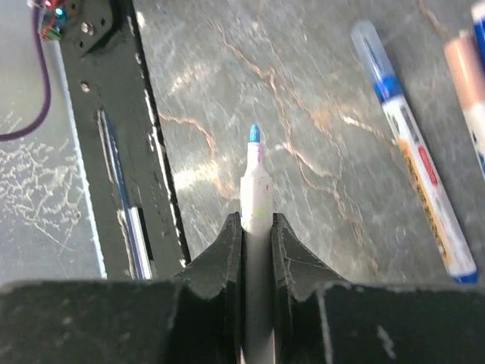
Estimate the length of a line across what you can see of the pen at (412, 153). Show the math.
Actual size: about 1.1 cm
Opposite edges: (404, 157), (427, 148)
Apparent size = sqrt((427 - 404)^2 + (157 - 148)^2) = 25 px
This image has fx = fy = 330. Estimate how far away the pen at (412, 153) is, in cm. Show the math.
Distance from the camera = focal length * actual size / apparent size = 330 * 1.1 / 25 = 14.5 cm
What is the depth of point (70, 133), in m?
0.35
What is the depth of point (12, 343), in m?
0.03
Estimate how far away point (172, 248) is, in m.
0.27
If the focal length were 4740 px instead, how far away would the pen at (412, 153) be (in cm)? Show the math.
Distance from the camera = focal length * actual size / apparent size = 4740 * 1.1 / 25 = 208.6 cm
